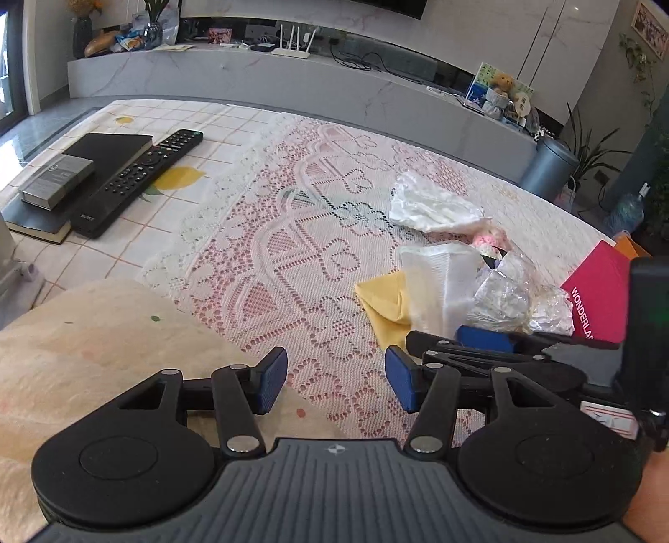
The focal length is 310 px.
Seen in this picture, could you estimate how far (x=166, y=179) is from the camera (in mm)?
300

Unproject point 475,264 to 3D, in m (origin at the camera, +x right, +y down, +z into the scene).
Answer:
(0.113, -0.012, 0.236)

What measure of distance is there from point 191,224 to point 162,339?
166 millimetres

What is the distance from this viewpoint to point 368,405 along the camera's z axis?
0.645ft

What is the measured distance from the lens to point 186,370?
0.122 m

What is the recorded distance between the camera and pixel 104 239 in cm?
22.9

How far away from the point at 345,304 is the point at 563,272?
0.353m

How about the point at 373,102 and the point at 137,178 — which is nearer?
the point at 137,178

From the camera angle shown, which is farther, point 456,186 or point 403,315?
point 456,186

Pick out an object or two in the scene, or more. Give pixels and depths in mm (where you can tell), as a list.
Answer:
- pouch (443, 284)
- cream cushion (92, 334)
- black remote (138, 180): 271 mm
- lace tablecloth (284, 251)
- black book (105, 155): 292 mm
- grey box (59, 180)

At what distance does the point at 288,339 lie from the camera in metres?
0.216

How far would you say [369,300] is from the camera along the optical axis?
0.809 ft

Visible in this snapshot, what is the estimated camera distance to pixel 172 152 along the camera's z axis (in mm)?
316

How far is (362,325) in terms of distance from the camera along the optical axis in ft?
0.780

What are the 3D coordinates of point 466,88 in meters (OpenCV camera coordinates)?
(0.771, -1.128, 1.482)

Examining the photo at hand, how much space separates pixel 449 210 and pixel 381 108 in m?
1.374

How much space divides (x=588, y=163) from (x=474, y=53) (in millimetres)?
1019

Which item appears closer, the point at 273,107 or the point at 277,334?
the point at 277,334
